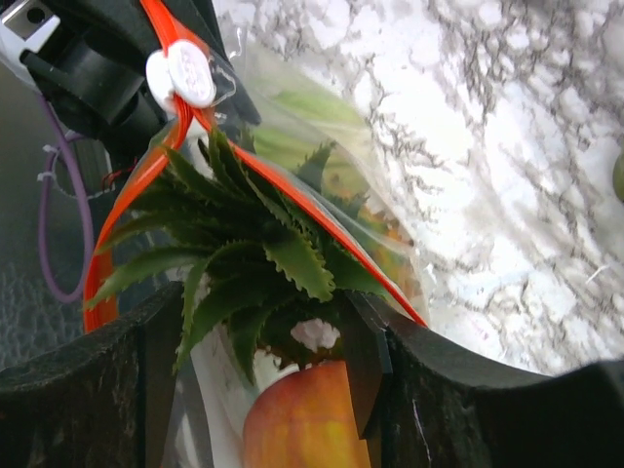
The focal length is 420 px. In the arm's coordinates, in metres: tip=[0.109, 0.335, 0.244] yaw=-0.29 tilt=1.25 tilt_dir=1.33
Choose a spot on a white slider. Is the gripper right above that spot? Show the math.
White slider: at (177, 72)
Where the gripper would land: (315, 354)
Error right in the picture ≈ -0.007 m
Error up in the picture ≈ 0.035 m
Picture right, in the arm's axes = (cos(yaw), sin(yaw)) = (cos(-0.29), sin(-0.29)) = (0.958, -0.286)
Picture up, in the arm's axes = (-sin(yaw), cos(yaw)) = (0.286, 0.958)
Move = error right · picture right + error up · picture up = -0.007 · (0.958, -0.286) + 0.035 · (0.286, 0.958) = (0.003, 0.036) m
Target = tip + move = (0.109, 0.335) + (0.003, 0.036) = (0.112, 0.371) m
Distance to move = √(0.003² + 0.036²) = 0.036 m
Lined up (within 0.02 m)? 0.036 ≥ 0.02, so no
